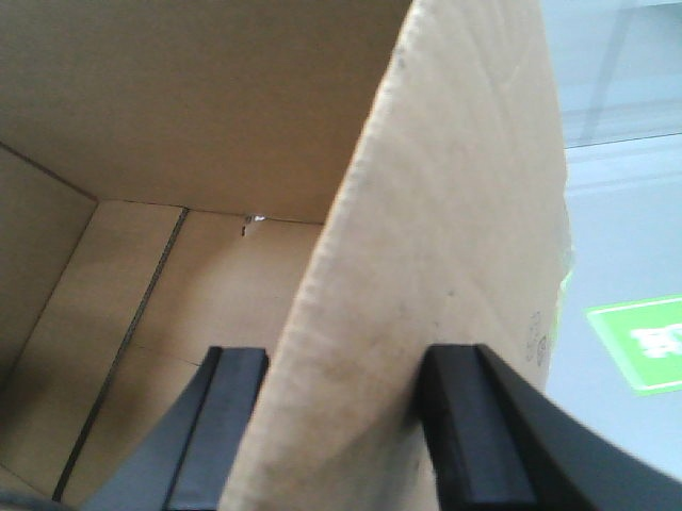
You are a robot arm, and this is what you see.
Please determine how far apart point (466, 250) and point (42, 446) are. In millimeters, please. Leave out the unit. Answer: 375
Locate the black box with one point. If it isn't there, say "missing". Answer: missing
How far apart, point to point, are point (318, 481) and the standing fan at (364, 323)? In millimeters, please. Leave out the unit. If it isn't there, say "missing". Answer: missing
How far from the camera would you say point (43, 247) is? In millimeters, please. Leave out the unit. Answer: 424
